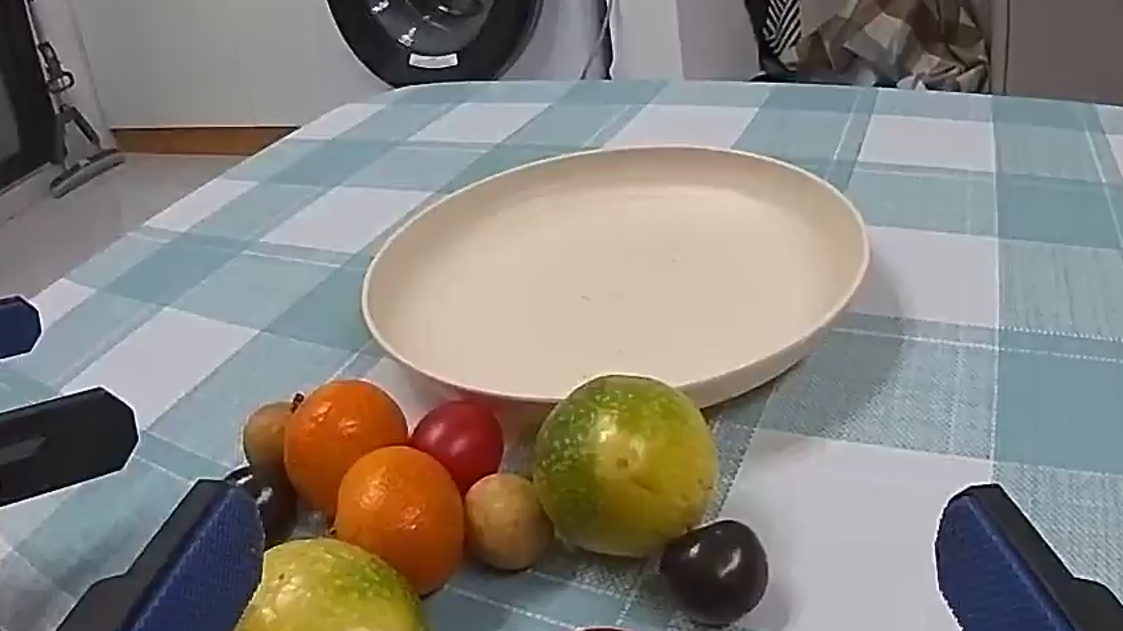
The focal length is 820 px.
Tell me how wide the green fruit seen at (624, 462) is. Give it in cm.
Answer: Approximately 4.5 cm.
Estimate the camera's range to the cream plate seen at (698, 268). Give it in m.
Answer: Somewhere near 0.338 m.
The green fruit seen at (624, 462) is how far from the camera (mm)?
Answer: I'd say 185 mm.
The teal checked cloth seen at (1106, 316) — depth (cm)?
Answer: 27.4 cm or so.
